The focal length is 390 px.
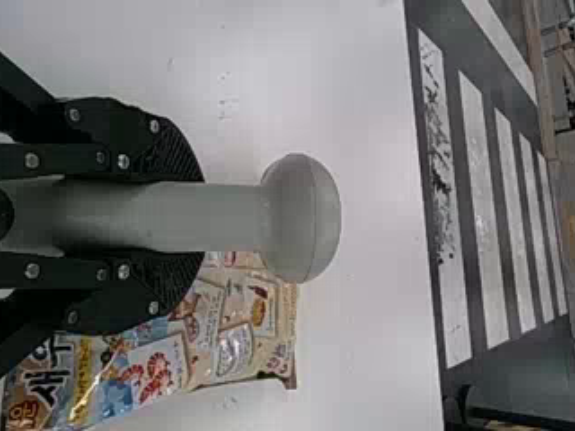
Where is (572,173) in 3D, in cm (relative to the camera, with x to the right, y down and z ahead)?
(493.6, -73.3, 629.3)

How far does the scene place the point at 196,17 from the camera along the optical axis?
354mm

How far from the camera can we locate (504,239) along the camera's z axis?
3370mm

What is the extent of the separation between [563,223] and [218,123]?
6.674 meters

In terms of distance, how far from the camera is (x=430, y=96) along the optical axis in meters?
2.611

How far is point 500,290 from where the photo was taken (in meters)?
3.117

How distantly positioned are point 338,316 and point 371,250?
0.104 meters

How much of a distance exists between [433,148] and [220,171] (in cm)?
246.1

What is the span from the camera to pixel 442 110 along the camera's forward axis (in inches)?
107.83

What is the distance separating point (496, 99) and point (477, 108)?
2.469ft

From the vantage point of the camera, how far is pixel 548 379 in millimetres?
3876

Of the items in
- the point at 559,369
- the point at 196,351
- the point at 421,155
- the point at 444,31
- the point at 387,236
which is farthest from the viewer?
the point at 559,369

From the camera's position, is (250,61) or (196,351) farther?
(250,61)

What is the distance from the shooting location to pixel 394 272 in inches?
20.56

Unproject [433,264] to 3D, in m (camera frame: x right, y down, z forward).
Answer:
(0.889, 0.301, 2.295)

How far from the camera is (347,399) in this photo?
42.1cm

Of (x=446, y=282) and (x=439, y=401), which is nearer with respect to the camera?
(x=439, y=401)

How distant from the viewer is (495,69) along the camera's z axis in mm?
4010

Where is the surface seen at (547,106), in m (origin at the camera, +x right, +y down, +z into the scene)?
(3.939, -1.654, 5.542)

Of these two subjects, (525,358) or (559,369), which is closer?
(525,358)

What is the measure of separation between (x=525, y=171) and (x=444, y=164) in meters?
2.469

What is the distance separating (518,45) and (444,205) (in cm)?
409.3

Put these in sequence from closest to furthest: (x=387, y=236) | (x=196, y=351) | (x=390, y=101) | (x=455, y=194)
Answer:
(x=196, y=351)
(x=387, y=236)
(x=390, y=101)
(x=455, y=194)
